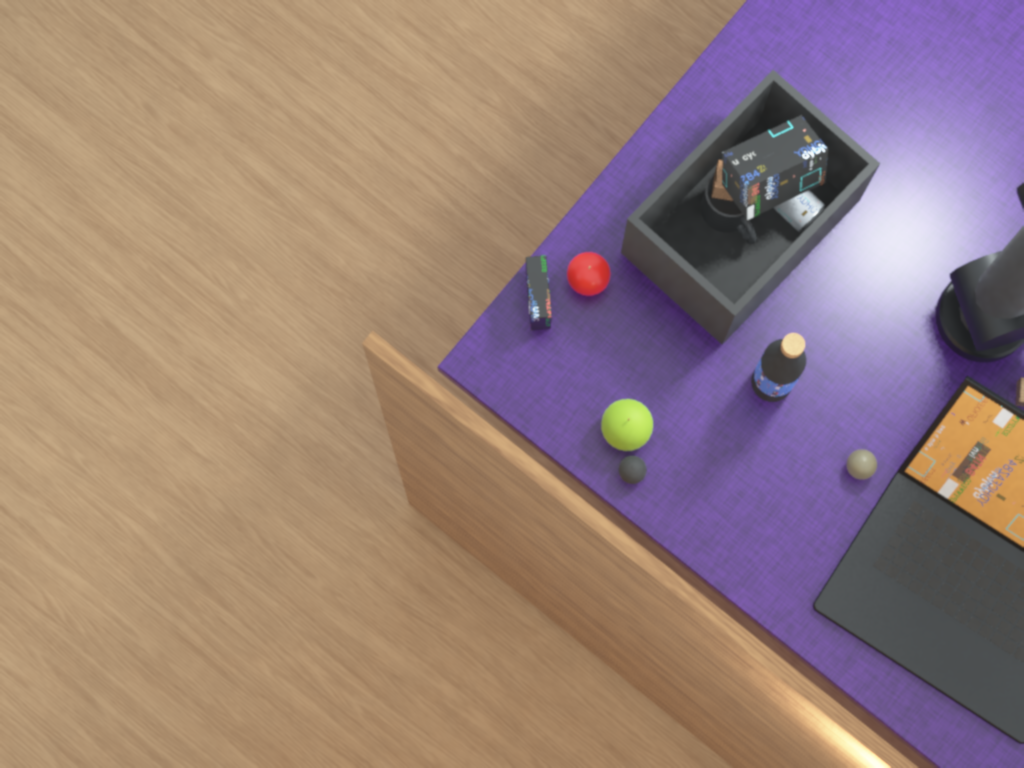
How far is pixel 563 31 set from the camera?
12.803 ft

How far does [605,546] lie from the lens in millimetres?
2508

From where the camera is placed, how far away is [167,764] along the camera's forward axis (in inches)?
142.04

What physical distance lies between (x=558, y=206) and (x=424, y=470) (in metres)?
0.861

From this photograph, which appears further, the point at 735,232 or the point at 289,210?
the point at 289,210

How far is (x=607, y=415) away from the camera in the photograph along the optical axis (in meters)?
2.904

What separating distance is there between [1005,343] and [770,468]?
14.74 inches

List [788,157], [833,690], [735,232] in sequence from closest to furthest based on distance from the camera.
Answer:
[788,157]
[735,232]
[833,690]

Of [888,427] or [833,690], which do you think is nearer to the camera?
[888,427]

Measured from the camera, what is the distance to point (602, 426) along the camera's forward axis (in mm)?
2914

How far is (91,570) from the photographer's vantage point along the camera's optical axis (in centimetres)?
368.1

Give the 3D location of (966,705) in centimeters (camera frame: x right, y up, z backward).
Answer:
(62.8, -44.4, -286.0)

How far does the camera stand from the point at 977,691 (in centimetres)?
286.4

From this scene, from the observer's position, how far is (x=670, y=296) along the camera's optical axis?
2990 mm

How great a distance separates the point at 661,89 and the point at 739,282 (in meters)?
0.969

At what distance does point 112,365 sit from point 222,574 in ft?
1.430

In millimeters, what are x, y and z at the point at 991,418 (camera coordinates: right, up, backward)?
(647, -47, -2794)
